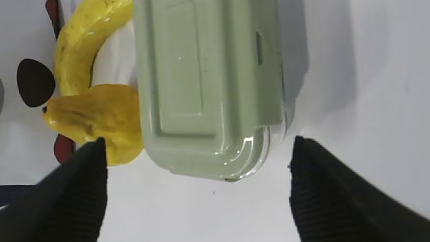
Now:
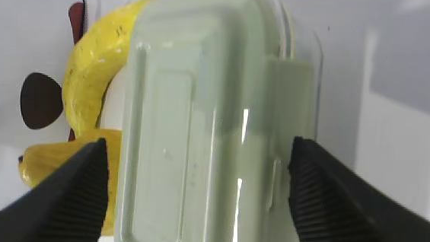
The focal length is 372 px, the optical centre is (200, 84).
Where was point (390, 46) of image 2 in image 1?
out of view
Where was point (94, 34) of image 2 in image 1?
[82, 11]
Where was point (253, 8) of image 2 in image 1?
out of view
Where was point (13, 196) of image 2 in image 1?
[21, 171]
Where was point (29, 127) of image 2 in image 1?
[28, 106]
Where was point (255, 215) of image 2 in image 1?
[252, 70]
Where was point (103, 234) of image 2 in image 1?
[122, 164]
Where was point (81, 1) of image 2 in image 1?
out of view
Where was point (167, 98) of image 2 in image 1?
[175, 23]
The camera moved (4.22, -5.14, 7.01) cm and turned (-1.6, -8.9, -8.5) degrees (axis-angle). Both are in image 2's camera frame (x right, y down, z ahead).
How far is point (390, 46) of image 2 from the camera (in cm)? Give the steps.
Same point in image 1: out of view, so can't triangulate
Estimated depth ~ 15.4 cm
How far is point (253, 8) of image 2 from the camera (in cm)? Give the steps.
Same point in image 1: out of view, so can't triangulate
Estimated depth ~ 13.3 cm
